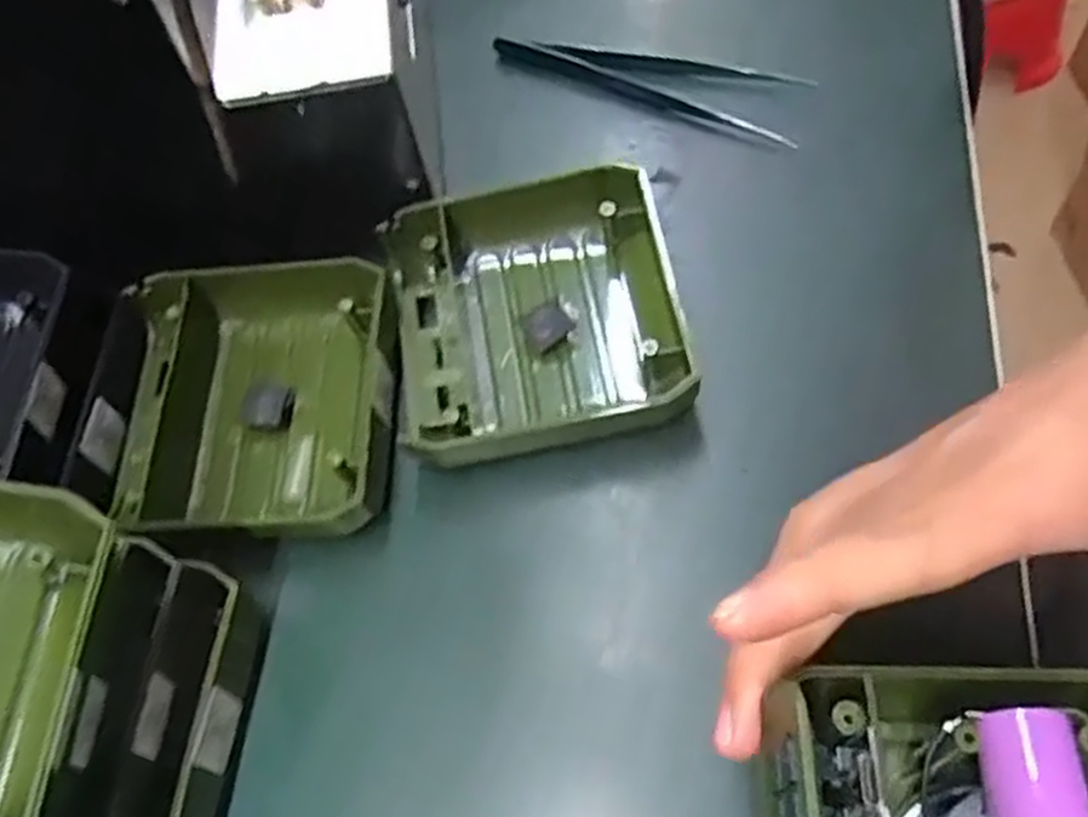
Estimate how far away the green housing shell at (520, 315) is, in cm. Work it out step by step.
Endpoints: (400, 344), (676, 287)
Actual size ≈ 9.1 cm
Apparent size = √((676 - 400)² + (344 - 287)²) = 282 px
Focal length ≈ 920 px
Distance from the camera = focal length · actual size / apparent size = 920 · 9.1 / 282 = 29.7 cm
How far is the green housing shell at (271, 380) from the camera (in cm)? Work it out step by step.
Endpoints: (134, 396), (395, 396)
Actual size ≈ 8.4 cm
Apparent size = 395 - 134 = 261 px
Distance from the camera = focal length · actual size / apparent size = 920 · 8.4 / 261 = 29.6 cm
